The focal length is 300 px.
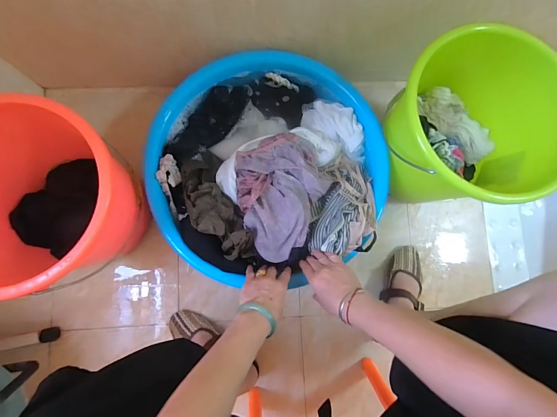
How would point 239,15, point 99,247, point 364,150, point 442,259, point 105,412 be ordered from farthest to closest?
point 442,259 > point 364,150 > point 239,15 > point 99,247 > point 105,412

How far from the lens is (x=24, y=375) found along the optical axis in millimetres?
546

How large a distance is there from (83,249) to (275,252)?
312 mm

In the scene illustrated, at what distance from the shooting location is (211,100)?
0.65m

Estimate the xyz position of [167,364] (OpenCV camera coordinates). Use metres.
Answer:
(-0.167, 0.235, 0.446)

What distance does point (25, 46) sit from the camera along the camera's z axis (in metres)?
0.63

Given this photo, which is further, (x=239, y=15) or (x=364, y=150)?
(x=364, y=150)

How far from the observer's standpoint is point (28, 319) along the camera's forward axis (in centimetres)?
67.7

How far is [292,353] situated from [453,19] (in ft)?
2.65

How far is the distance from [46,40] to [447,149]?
2.920 feet

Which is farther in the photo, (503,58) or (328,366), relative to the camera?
(328,366)

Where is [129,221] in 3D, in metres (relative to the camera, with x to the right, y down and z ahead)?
(-0.283, 0.024, 0.565)

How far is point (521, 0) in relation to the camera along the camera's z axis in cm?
56.3

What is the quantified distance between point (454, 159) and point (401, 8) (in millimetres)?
325

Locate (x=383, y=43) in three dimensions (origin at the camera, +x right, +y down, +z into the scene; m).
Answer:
(0.235, -0.369, 0.664)

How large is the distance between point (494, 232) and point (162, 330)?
2.924 ft

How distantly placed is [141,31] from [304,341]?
0.79 meters

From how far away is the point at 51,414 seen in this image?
317 millimetres

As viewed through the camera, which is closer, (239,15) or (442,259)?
(239,15)

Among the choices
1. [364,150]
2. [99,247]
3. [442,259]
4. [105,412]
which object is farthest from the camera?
[442,259]

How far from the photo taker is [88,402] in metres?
0.35

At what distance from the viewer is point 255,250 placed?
1.831ft

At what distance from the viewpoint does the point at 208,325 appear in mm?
703
